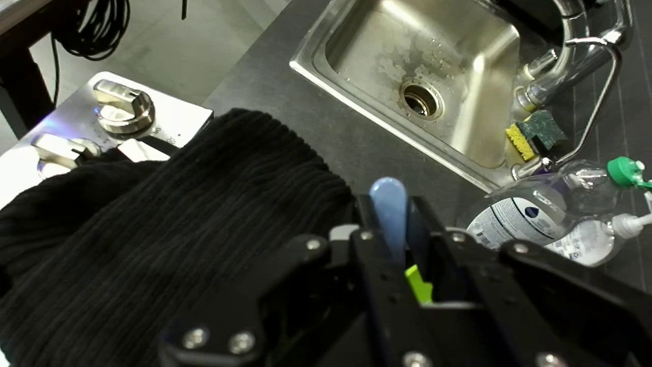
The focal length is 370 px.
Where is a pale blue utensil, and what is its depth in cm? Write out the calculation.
Location: (391, 227)
Edge pixels: (382, 177), (405, 249)
Apparent size = sqrt((405 - 382)^2 + (249 - 177)^2) = 76 px
Actual size ≈ 3.3 cm
Distance = focal length * actual size / apparent size = 370 * 3.3 / 76 = 16.1 cm
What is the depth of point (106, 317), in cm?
18.7
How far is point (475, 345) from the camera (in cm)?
8.3
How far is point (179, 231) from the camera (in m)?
0.200
